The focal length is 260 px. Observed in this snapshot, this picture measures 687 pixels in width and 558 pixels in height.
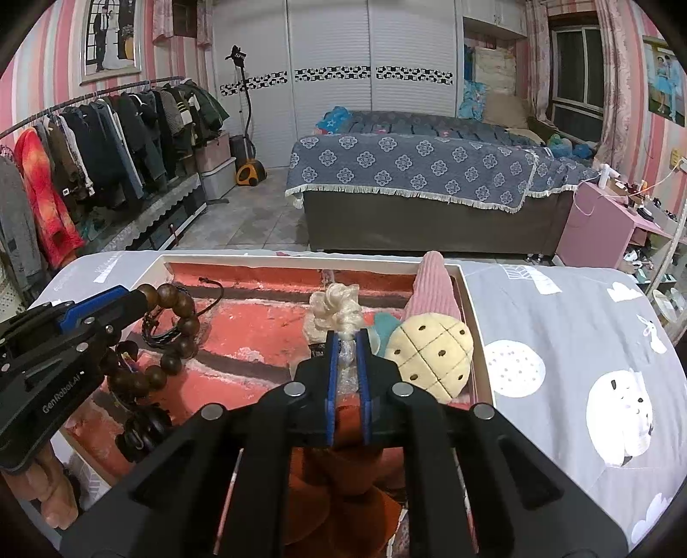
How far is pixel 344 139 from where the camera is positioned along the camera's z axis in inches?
44.50

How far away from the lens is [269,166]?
10.402ft

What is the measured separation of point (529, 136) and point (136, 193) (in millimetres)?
3527

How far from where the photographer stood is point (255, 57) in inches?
89.48

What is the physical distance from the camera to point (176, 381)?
0.574 feet

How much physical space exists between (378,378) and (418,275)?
13.9 centimetres

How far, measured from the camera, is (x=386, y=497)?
8.4 cm

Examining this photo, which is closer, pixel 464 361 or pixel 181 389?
pixel 464 361

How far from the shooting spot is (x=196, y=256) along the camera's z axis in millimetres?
265

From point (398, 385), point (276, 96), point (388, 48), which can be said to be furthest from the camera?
point (276, 96)

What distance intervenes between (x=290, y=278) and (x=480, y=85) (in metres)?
3.493

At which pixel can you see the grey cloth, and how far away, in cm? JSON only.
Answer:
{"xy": [558, 343], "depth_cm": 17.5}

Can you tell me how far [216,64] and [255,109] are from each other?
3.001ft

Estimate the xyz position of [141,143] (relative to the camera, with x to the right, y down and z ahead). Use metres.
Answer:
(-1.268, -0.813, 1.148)

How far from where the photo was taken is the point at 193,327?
0.204 m

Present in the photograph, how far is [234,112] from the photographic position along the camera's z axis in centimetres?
271.6

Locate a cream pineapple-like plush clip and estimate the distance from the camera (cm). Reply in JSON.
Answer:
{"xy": [430, 361], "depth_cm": 14.3}

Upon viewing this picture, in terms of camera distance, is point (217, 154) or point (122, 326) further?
point (217, 154)

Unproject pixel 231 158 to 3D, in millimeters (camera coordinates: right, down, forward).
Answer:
(-1282, -1316, 2640)
